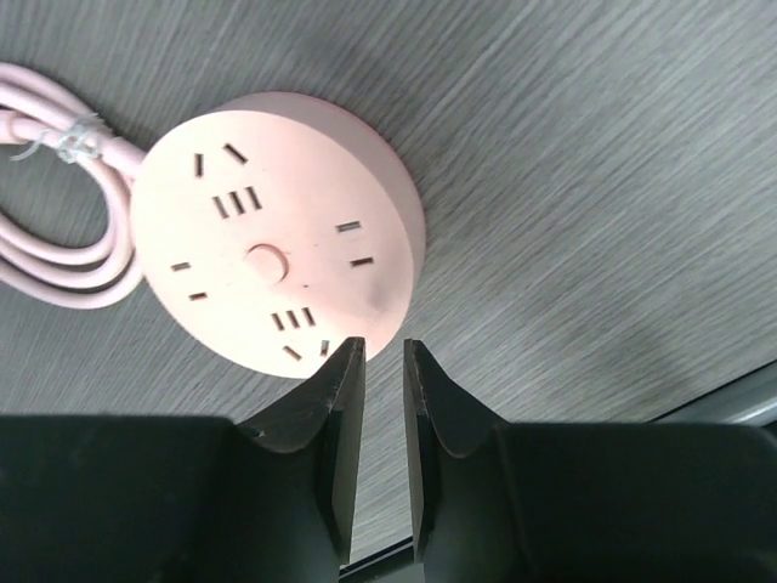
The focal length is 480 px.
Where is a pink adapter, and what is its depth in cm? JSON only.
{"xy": [279, 231], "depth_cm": 15.4}
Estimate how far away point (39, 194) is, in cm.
20.0
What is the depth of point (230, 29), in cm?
15.1
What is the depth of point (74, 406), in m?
0.274
